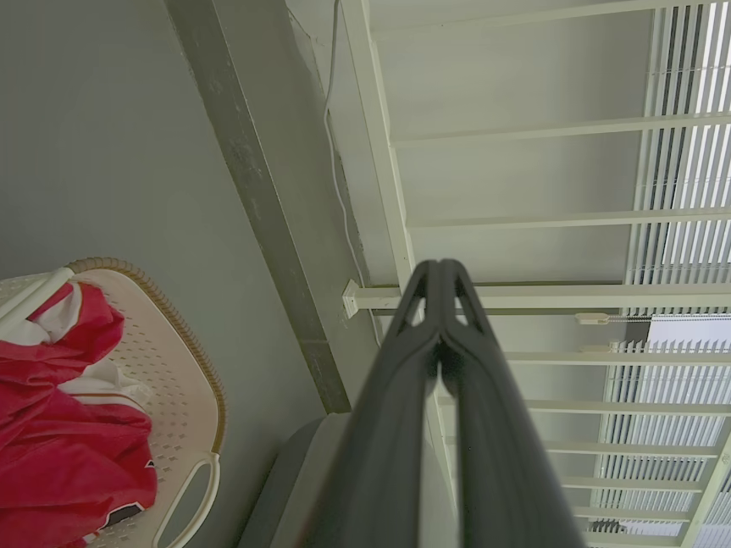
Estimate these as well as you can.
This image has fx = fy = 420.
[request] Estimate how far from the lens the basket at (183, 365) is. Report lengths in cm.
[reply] 50.7
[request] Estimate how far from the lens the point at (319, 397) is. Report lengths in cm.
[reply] 107.6
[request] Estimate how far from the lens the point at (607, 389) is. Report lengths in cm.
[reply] 109.4
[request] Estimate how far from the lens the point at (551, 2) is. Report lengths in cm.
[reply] 74.5
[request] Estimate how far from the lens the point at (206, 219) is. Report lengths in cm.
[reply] 70.7
